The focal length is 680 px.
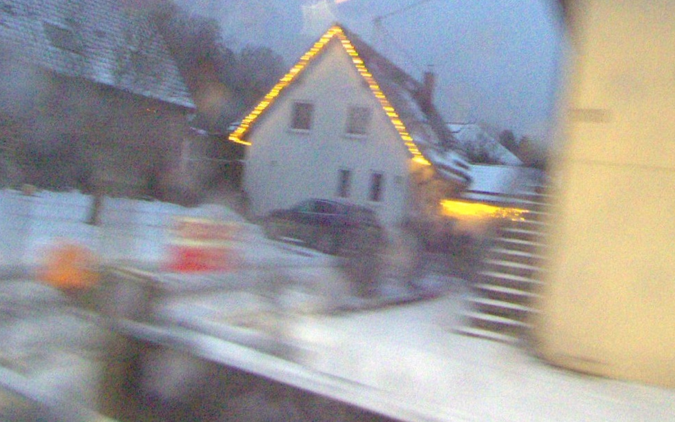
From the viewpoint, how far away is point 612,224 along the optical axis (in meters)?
7.66

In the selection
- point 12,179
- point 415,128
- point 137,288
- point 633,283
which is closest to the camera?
point 137,288

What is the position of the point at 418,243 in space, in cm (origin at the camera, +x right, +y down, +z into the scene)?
(150, 57, 1241)

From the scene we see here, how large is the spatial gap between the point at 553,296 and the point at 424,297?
4.56m

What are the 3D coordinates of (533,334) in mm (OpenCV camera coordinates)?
(2339, 1410, 7962)

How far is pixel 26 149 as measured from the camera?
87.2ft

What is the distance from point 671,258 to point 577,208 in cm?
115

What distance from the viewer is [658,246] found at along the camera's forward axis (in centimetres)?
744

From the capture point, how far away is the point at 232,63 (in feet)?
48.7

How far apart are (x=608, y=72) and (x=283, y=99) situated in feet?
77.4

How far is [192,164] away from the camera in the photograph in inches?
1395

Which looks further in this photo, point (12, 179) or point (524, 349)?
point (12, 179)

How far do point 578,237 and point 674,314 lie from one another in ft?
4.28

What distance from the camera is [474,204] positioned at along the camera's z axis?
32.4 metres

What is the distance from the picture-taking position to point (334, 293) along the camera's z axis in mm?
9280

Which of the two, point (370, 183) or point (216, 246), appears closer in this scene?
point (216, 246)

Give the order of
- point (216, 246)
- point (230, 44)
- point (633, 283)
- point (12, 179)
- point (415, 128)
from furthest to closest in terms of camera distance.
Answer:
point (415, 128) → point (12, 179) → point (230, 44) → point (633, 283) → point (216, 246)

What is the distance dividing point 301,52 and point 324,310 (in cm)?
2241

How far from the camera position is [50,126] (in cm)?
2728

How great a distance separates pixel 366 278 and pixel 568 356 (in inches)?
129

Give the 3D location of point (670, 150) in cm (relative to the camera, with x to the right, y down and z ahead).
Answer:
(377, -66, 749)

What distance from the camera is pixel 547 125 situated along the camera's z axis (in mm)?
8006
